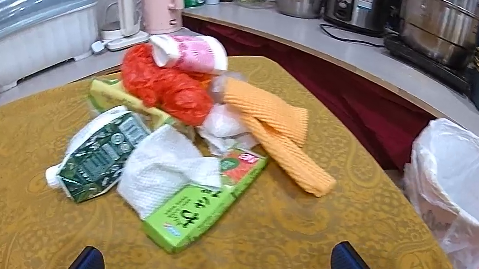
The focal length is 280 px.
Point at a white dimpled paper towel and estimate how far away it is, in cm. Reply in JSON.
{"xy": [165, 169], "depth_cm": 27.4}
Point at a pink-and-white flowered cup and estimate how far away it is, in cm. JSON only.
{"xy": [192, 52], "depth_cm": 32.9}
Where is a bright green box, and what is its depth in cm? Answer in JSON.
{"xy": [201, 205], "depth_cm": 27.2}
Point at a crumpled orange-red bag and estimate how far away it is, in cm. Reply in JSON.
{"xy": [165, 88], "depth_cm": 32.2}
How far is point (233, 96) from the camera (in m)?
0.336
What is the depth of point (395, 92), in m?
0.483
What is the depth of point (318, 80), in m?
0.738
